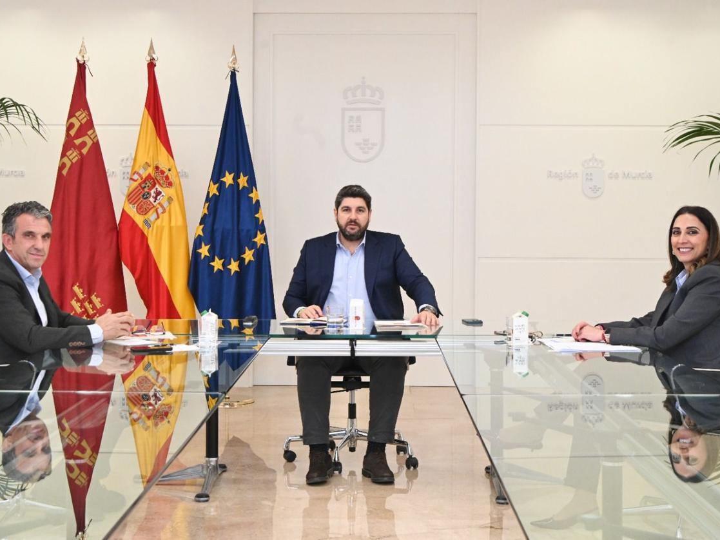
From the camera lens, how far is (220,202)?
5.65 metres

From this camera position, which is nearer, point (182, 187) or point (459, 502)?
point (459, 502)

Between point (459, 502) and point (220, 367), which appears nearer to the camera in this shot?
point (220, 367)

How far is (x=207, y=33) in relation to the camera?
609 cm

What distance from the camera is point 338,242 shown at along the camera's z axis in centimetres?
441

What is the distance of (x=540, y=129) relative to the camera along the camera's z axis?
6.12 m

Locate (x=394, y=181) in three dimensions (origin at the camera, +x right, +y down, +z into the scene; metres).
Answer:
(0.28, -0.72, 6.20)

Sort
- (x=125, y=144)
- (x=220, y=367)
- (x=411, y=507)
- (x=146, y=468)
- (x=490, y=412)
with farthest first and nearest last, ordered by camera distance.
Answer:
1. (x=125, y=144)
2. (x=411, y=507)
3. (x=220, y=367)
4. (x=490, y=412)
5. (x=146, y=468)

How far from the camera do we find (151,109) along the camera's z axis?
564cm

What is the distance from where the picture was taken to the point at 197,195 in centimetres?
610

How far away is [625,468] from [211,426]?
9.01ft

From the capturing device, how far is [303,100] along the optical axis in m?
6.17

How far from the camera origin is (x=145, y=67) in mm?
6080

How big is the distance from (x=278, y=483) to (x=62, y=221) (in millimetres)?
2737

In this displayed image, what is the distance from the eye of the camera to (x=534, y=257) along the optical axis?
6158 millimetres

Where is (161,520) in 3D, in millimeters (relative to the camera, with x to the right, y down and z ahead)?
(-833, 1054, 3208)

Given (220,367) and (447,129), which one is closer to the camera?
(220,367)

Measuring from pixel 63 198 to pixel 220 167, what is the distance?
3.67 feet

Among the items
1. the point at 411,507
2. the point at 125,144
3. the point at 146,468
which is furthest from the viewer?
the point at 125,144

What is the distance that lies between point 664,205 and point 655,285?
25.3 inches

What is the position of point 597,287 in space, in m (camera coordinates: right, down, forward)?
(1.92, 0.14, 6.16)

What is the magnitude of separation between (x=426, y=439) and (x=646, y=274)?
264 cm

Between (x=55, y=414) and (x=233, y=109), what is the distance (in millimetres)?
4084
